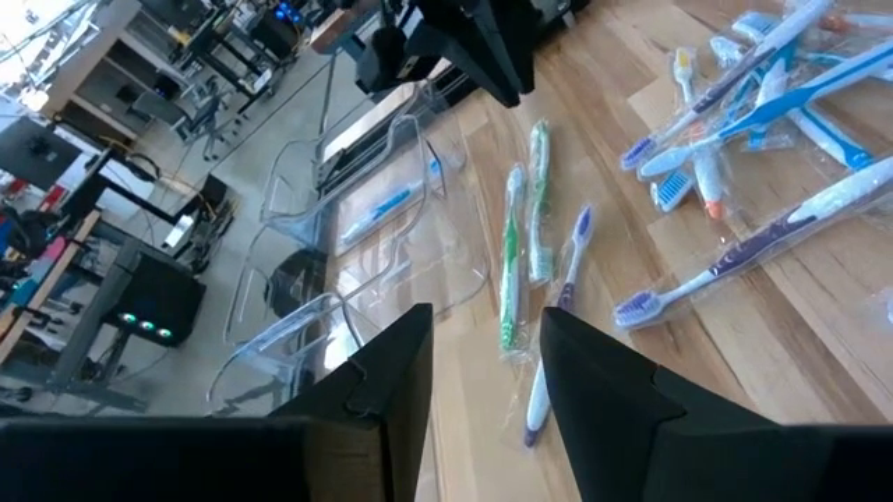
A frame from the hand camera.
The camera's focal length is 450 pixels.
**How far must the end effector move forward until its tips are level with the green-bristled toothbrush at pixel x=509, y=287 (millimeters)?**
approximately 245 millimeters

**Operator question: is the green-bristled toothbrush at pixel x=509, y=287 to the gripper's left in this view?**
nope

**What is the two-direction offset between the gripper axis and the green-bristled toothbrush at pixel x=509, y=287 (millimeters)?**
right: 39 millimeters, then down: 97 millimeters

